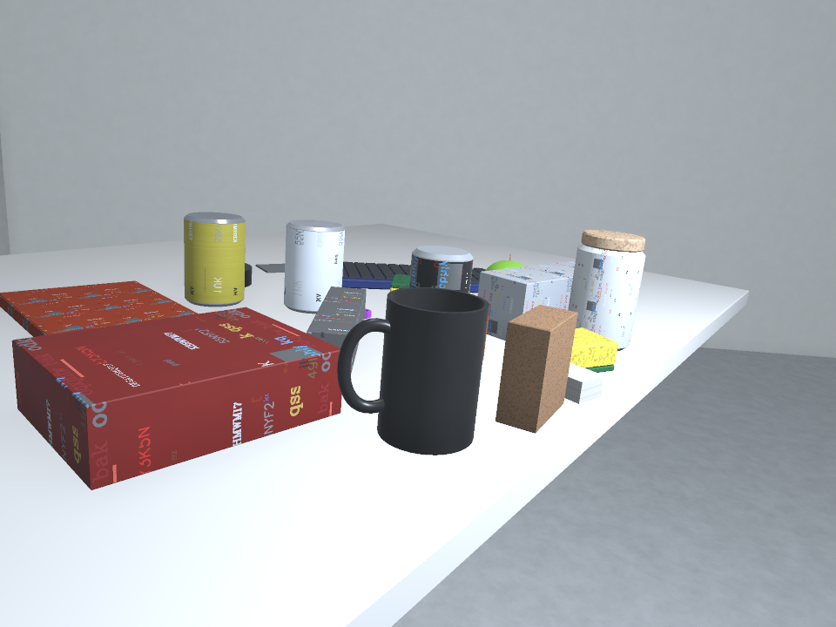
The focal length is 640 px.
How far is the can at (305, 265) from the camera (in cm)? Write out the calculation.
Physical size ≈ 7.1 cm
Endpoints: (284, 265), (342, 267)
Size in the image = √((342 - 284)² + (267 - 265)²) = 58 px
Distance from the camera = focal length · physical size / size in the image = 640 · 7.1 / 58 = 78.3 cm
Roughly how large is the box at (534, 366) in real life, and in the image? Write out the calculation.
Physical size ≈ 11.1 cm
Endpoints: (525, 430), (544, 306)
Size in the image = √((544 - 525)² + (430 - 306)²) = 125 px
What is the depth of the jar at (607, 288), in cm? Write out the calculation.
Physical size ≈ 7.6 cm
Endpoints: (572, 282), (638, 294)
Size in the image = √((638 - 572)² + (294 - 282)²) = 67 px
Distance from the camera = focal length · physical size / size in the image = 640 · 7.6 / 67 = 72.6 cm
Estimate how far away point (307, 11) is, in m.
3.551
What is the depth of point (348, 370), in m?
0.464
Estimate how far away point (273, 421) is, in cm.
47.9
